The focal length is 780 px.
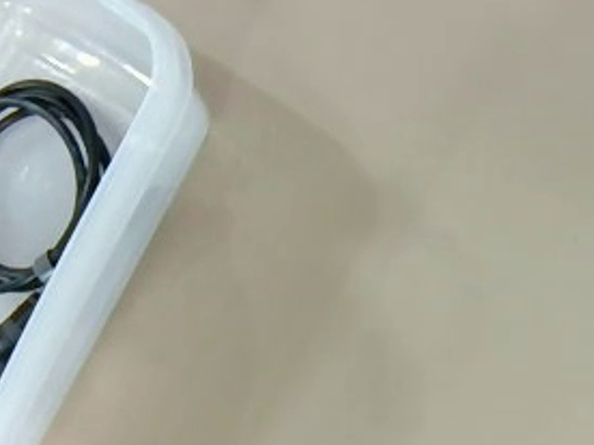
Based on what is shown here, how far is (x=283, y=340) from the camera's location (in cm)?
42.6

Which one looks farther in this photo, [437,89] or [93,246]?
[437,89]

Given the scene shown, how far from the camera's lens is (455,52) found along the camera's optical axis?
0.418 metres

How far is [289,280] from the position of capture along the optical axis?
42.8cm

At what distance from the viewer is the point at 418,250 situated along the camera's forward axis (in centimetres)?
41.4

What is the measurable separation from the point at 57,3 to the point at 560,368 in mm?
339

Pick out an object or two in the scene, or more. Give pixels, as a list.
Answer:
- clear plastic bin (177, 102)

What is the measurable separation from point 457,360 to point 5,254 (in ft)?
0.902

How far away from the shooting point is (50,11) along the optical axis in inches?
17.21

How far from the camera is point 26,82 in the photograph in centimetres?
43.5

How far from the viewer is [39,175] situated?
1.490 ft

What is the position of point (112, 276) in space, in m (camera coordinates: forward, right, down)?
(0.399, -0.096, 0.026)

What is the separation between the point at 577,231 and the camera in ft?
1.302

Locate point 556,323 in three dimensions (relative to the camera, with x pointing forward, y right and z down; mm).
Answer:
(395, 137, 53)

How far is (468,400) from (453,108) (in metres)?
0.159

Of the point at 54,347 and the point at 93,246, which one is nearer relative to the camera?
the point at 93,246

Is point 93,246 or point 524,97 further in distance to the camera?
point 524,97

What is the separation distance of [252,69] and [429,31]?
0.333 feet
